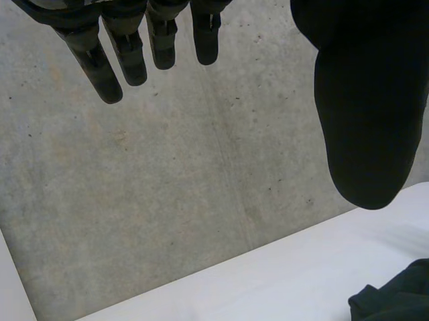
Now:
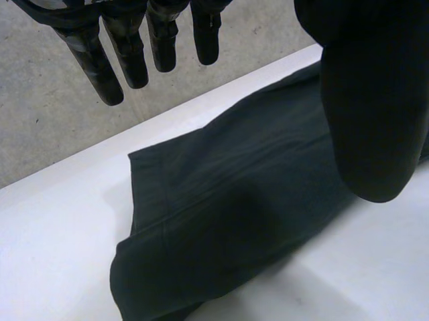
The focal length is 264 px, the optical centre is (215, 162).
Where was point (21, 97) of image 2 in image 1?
[165, 225]
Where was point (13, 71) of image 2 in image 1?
[165, 206]
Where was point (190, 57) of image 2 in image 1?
[299, 195]
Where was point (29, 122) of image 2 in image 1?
[166, 244]
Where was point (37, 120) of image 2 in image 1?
[171, 243]
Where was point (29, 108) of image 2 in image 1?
[169, 234]
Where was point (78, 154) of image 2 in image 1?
[197, 276]
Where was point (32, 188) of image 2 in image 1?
[162, 309]
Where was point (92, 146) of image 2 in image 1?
[208, 270]
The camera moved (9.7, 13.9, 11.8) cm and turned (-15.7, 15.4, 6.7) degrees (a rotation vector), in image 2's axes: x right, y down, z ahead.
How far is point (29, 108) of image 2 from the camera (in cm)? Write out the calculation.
Match in image 1: (169, 234)
Lens distortion: small
Without the rotation = (169, 234) rotated by (15.7, -15.4, -6.7) degrees = (99, 172)
Shift in x = 99 - 29 = 70 px
Pixels from centre = 99 - 215 = -116 px
Depth = (focal length * move right - pixels from centre * move ahead) / shift = (264 * 9.7 - (-116) * 11.8) / 70 = (2560.8 - (-1368.8)) / 70 = 3929.6 / 70 = 56.1 cm
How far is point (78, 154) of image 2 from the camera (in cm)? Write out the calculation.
Match in image 1: (197, 276)
Lens distortion: small
Without the rotation = (197, 276) rotated by (15.7, -15.4, -6.7) degrees = (136, 206)
Shift in x = 136 - 78 = 58 px
Pixels from centre = 136 - 215 = -79 px
Depth = (focal length * move right - pixels from centre * move ahead) / shift = (264 * 9.7 - (-79) * 11.8) / 58 = (2560.8 - (-932.2)) / 58 = 3493 / 58 = 60.2 cm
